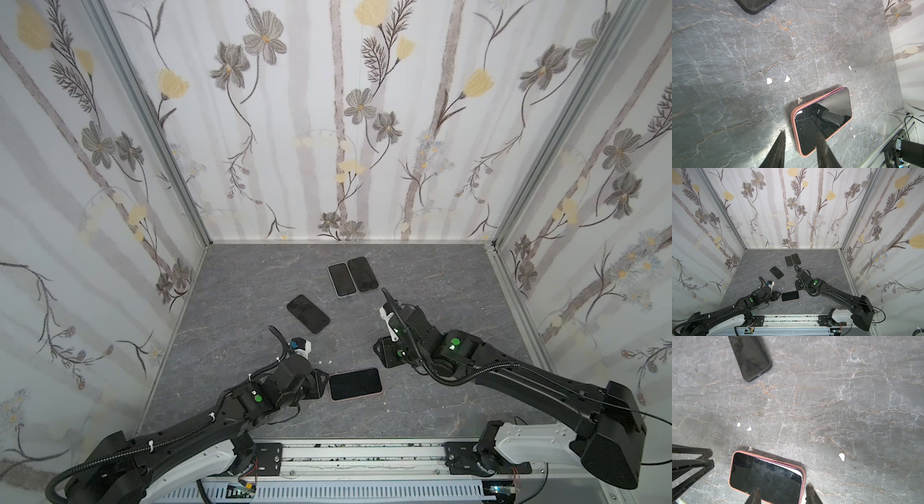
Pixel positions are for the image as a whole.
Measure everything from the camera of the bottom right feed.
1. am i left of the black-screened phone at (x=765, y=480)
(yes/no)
no
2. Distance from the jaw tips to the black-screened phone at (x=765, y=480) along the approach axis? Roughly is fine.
about 11 centimeters
